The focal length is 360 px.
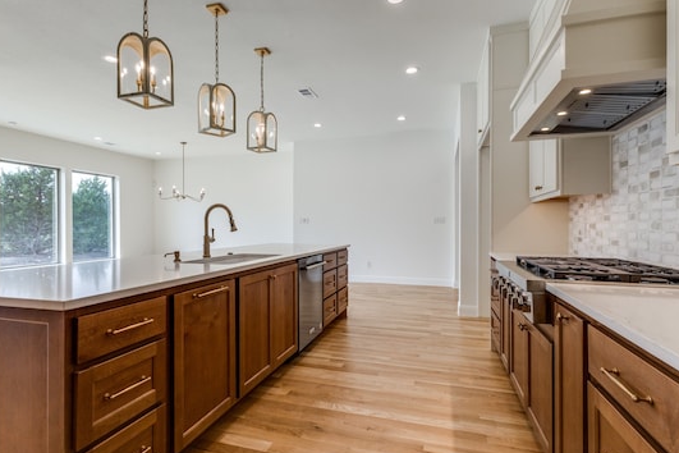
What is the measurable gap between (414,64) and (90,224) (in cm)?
739

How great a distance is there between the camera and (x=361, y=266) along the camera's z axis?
7.12m

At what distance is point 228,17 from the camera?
294 cm

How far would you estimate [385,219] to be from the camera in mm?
7022

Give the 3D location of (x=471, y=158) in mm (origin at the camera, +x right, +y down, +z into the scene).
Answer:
(1585, -823, 4426)

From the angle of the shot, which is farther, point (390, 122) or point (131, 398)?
point (390, 122)

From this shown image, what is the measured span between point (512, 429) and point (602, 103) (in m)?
1.70

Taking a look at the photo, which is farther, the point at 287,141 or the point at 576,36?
the point at 287,141

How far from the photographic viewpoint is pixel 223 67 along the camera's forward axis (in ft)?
12.6

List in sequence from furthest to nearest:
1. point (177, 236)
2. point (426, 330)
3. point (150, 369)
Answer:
1. point (177, 236)
2. point (426, 330)
3. point (150, 369)

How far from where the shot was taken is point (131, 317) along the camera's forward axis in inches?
53.6

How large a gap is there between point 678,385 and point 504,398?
179cm

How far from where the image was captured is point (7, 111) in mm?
5218

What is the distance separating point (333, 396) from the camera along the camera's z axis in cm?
236

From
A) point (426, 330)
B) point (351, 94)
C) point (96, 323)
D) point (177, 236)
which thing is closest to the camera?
point (96, 323)

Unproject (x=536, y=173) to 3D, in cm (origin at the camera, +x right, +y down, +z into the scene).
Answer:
(156, -42, 292)

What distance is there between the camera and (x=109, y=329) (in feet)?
4.17

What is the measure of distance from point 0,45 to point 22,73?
2.30ft

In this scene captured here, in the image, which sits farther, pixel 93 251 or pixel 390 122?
pixel 93 251

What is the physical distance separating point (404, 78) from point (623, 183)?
2.73m

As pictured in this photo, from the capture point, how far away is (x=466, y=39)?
339cm

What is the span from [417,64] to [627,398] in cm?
367

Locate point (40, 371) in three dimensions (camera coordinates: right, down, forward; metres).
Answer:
(-0.98, 0.47, 1.17)
